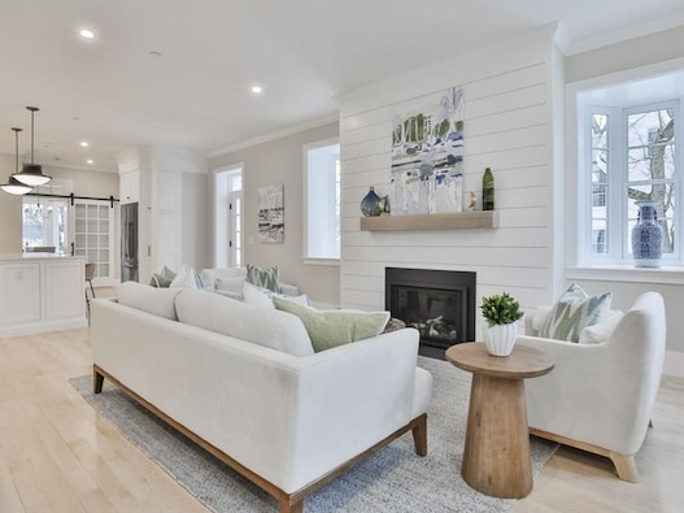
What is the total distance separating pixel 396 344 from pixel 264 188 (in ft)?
17.0

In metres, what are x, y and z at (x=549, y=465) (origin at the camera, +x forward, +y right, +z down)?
(2.06, 1.02, 1.03)

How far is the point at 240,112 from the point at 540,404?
4.80 metres

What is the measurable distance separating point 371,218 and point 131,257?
533 centimetres

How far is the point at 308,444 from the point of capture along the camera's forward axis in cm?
151

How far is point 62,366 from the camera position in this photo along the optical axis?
12.1 feet

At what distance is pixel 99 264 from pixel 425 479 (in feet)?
31.3

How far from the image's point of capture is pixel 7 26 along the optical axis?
3237 millimetres

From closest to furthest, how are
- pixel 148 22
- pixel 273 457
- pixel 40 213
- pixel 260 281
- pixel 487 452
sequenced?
1. pixel 273 457
2. pixel 487 452
3. pixel 148 22
4. pixel 260 281
5. pixel 40 213

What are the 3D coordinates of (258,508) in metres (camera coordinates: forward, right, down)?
(1.71, -0.34, 1.03)

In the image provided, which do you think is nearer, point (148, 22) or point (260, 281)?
point (148, 22)

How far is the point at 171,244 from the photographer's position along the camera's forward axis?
7.48 m

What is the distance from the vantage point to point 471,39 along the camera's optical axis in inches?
139

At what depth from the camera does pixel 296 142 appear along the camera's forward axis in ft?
20.0

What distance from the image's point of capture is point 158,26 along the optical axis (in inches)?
128

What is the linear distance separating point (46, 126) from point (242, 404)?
6339 mm

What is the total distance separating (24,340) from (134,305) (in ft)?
9.63

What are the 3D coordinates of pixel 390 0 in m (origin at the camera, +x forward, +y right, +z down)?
(2.97, 0.34, -1.80)

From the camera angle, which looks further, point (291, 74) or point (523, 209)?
point (291, 74)

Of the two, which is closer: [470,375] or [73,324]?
[470,375]

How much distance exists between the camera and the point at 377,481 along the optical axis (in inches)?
75.6

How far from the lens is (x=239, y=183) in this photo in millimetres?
7704

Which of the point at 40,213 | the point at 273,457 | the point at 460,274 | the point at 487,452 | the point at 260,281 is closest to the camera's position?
the point at 273,457
